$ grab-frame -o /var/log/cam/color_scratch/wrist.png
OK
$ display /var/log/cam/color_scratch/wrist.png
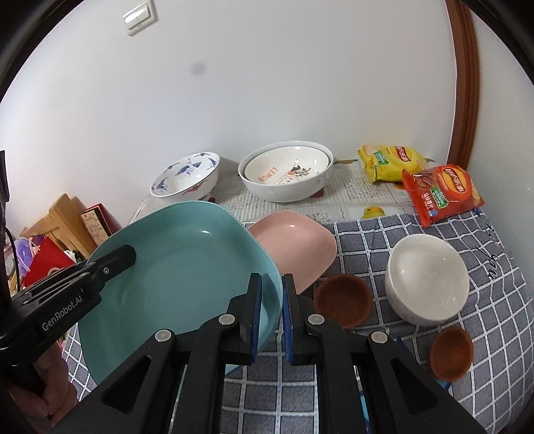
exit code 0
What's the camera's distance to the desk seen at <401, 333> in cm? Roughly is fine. 19 cm.
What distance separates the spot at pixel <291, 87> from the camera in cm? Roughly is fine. 39 cm.
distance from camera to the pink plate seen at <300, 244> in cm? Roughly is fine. 32 cm.
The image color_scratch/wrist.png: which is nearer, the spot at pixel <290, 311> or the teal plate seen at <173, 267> The spot at pixel <290, 311>.
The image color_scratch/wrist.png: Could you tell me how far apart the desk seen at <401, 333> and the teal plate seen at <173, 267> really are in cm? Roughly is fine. 26 cm.
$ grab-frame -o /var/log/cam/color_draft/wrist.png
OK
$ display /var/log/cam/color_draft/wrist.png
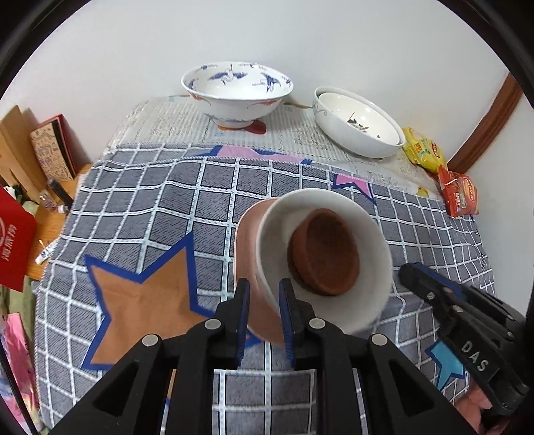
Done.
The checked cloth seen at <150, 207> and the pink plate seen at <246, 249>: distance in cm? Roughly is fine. 12 cm.
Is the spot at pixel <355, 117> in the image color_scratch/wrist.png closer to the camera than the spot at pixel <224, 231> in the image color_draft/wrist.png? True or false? False.
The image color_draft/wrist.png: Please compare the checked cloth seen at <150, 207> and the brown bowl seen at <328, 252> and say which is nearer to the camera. The brown bowl.
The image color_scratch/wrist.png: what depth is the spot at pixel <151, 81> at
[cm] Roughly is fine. 36 cm.
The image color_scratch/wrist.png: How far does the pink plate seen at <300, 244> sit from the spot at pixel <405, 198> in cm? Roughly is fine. 25 cm.
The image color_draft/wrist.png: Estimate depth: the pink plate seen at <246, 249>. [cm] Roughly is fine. 17 cm.
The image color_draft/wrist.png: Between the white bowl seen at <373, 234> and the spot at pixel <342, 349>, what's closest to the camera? The spot at pixel <342, 349>.
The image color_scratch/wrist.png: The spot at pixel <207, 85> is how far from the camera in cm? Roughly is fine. 38 cm.
